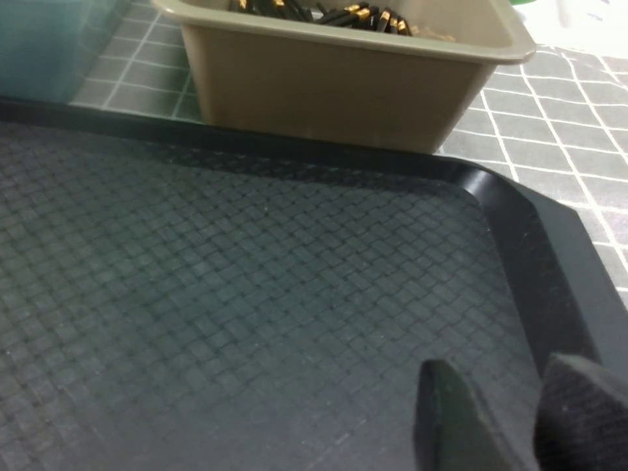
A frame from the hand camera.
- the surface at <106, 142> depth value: 367 millimetres
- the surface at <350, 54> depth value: 343 millimetres
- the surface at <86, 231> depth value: 301 millimetres
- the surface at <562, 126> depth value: 472 millimetres
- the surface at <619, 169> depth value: 438 millimetres
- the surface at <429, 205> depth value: 364 millimetres
